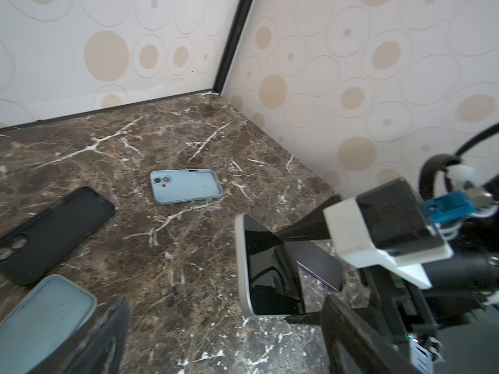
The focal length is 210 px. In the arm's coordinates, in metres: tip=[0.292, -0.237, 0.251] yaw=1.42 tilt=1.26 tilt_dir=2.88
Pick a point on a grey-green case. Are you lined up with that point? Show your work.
Grey-green case: at (35, 324)
Going straight down, the gripper lands at: (155, 370)
Gap right in the image ≈ -0.147 m
Gap up in the image ≈ 0.035 m
Image right, in the arm's axes = (cos(yaw), sin(yaw)) = (cos(1.42), sin(1.42)) = (0.150, 0.989)
Image up, in the arm's axes = (-sin(yaw), cos(yaw)) = (-0.989, 0.150)
Move = gap right * image right + gap up * image up = -0.147 * (0.150, 0.989) + 0.035 * (-0.989, 0.150) = (-0.057, -0.140) m
Target = tip + move = (0.292, -0.237) + (-0.057, -0.140) = (0.235, -0.377) m
Length of the move = sqrt((-0.057)^2 + (-0.140)^2) = 0.151 m
Lined up (within 0.02 m)? 0.151 >= 0.02, so no
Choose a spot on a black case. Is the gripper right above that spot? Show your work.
Black case: at (51, 233)
Going straight down, the gripper lands at: (155, 370)
Gap right in the image ≈ -0.181 m
Gap up in the image ≈ 0.140 m
Image right, in the arm's axes = (cos(yaw), sin(yaw)) = (cos(1.42), sin(1.42)) = (0.150, 0.989)
Image up, in the arm's axes = (-sin(yaw), cos(yaw)) = (-0.989, 0.150)
Move = gap right * image right + gap up * image up = -0.181 * (0.150, 0.989) + 0.140 * (-0.989, 0.150) = (-0.166, -0.158) m
Target = tip + move = (0.292, -0.237) + (-0.166, -0.158) = (0.126, -0.395) m
Length of the move = sqrt((-0.166)^2 + (-0.158)^2) = 0.229 m
Lined up (within 0.02 m)? 0.229 >= 0.02, so no
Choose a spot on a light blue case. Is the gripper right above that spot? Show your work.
Light blue case: at (186, 186)
Going straight down, the gripper lands at: (155, 370)
Gap right in the image ≈ 0.002 m
Gap up in the image ≈ 0.287 m
Image right, in the arm's axes = (cos(yaw), sin(yaw)) = (cos(1.42), sin(1.42)) = (0.150, 0.989)
Image up, in the arm's axes = (-sin(yaw), cos(yaw)) = (-0.989, 0.150)
Move = gap right * image right + gap up * image up = 0.002 * (0.150, 0.989) + 0.287 * (-0.989, 0.150) = (-0.284, 0.045) m
Target = tip + move = (0.292, -0.237) + (-0.284, 0.045) = (0.008, -0.192) m
Length of the move = sqrt((-0.284)^2 + 0.045^2) = 0.288 m
Lined up (within 0.02 m)? 0.288 >= 0.02, so no
